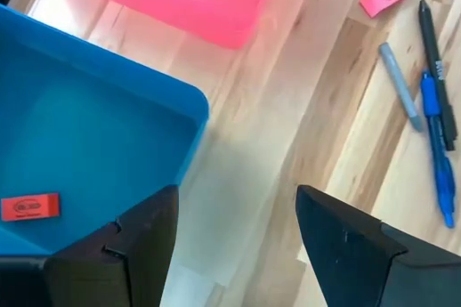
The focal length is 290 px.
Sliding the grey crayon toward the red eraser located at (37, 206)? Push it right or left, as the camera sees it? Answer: left
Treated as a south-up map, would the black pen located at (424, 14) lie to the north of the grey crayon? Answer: no
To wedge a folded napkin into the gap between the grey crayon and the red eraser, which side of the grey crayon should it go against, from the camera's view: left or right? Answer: left
